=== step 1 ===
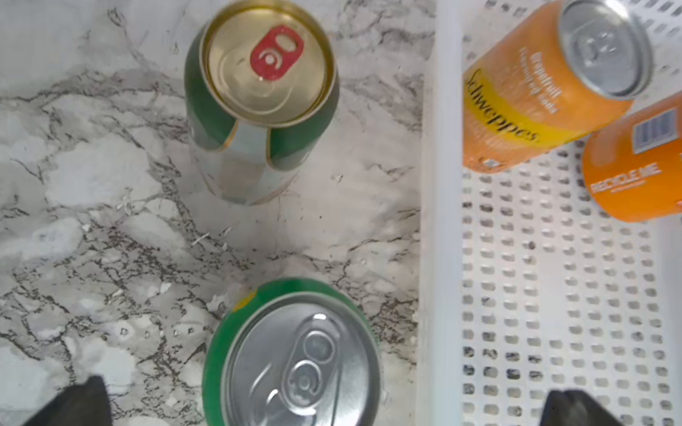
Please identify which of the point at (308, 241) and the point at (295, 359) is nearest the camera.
the point at (295, 359)
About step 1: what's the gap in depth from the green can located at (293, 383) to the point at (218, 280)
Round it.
11 cm
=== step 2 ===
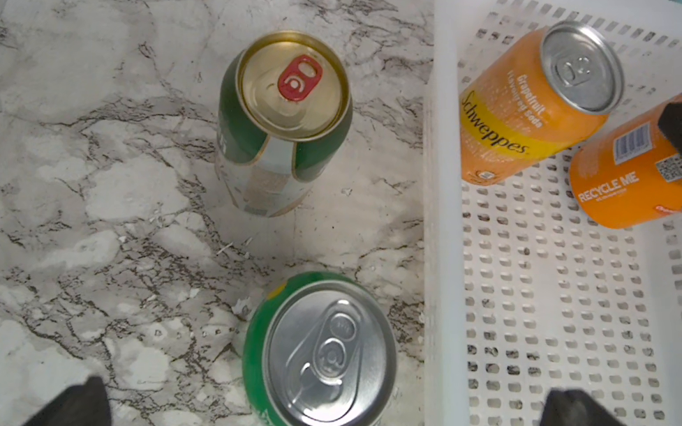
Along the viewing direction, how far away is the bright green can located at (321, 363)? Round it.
19 cm
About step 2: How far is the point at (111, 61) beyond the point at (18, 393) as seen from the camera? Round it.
5 cm
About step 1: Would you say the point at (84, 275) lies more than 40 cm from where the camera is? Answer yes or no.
no
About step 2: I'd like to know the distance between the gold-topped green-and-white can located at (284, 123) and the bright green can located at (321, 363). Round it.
9 cm
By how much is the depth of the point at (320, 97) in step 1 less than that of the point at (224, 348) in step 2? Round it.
10 cm
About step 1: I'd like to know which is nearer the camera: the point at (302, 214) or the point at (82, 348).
the point at (82, 348)
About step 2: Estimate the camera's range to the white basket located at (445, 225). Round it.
22 cm
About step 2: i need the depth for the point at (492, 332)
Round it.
33 cm
